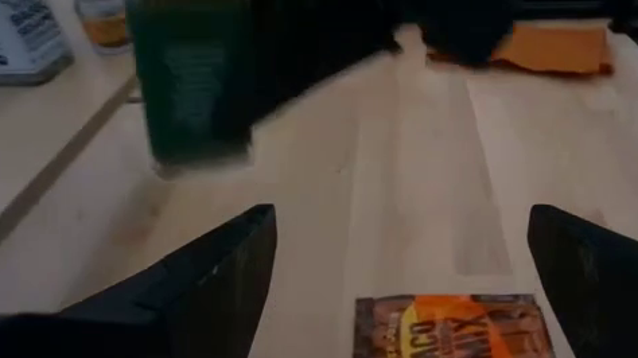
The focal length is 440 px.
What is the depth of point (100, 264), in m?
0.356
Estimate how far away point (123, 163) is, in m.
0.459
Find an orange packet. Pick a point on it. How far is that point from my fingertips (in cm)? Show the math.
Where the fingertips would meet: pixel (405, 225), depth ≈ 11.0 cm
Orange packet: pixel (454, 341), depth ≈ 27.6 cm
Forward = object depth − fingertip depth = 27.6 − 11.0 = 16.6 cm
Right of the fingertips ≈ 4.7 cm
Down from the fingertips ≈ 10.3 cm
Straight-line distance = √(forward² + right² + down²) = √(16.6² + 4.7² + 10.3²) = 20.1 cm
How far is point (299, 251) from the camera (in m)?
0.357
